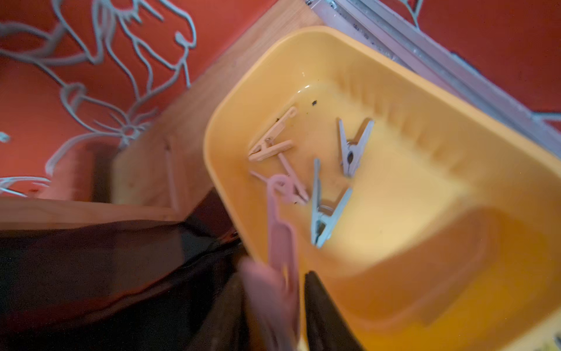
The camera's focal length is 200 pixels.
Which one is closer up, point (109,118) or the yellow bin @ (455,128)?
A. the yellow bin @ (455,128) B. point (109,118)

A.

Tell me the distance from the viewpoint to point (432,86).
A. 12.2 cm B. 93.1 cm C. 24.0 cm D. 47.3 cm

A.

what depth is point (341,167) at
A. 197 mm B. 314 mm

A.

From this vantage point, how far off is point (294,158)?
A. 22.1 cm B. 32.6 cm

A.

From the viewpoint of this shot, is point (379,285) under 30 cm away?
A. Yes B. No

A.

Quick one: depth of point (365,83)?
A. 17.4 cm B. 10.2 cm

A.

